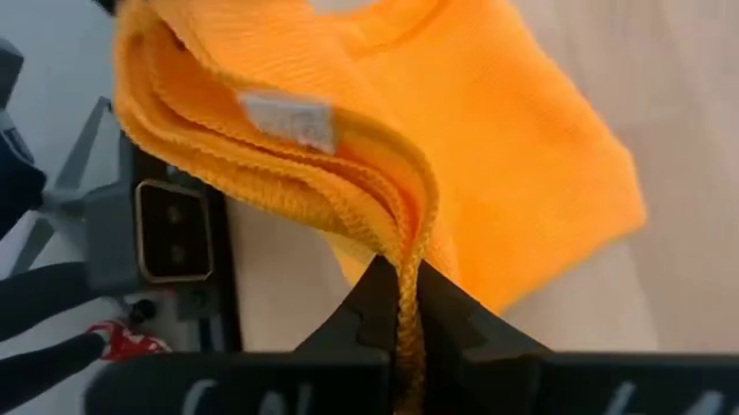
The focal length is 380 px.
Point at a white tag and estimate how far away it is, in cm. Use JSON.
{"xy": [289, 118], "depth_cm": 10.0}
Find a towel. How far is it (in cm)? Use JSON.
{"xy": [521, 150], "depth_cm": 17.7}
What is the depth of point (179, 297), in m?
0.19
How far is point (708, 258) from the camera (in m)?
0.16
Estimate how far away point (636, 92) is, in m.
0.18
